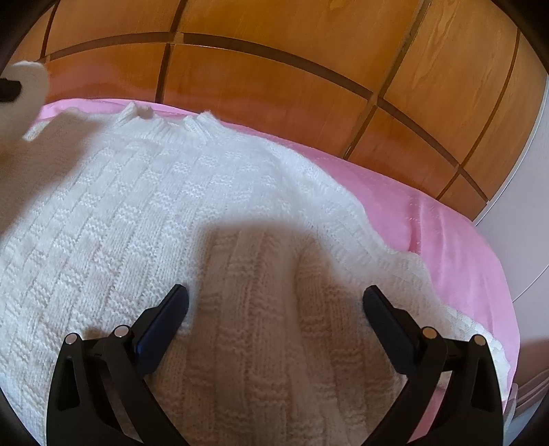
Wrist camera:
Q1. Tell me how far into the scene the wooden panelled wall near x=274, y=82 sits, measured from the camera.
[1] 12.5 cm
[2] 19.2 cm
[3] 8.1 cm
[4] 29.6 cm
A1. [4] 29.6 cm

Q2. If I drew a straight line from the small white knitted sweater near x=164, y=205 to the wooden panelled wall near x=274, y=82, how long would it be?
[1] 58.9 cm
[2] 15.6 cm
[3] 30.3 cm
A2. [3] 30.3 cm

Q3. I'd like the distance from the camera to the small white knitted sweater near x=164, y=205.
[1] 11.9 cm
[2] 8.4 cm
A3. [1] 11.9 cm

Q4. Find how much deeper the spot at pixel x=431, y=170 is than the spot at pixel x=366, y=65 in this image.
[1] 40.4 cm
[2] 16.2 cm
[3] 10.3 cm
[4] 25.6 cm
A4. [2] 16.2 cm

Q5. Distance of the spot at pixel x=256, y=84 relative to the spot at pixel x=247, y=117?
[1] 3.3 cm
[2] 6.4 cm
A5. [2] 6.4 cm

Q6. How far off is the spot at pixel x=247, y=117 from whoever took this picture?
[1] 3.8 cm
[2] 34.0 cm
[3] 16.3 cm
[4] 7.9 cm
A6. [2] 34.0 cm

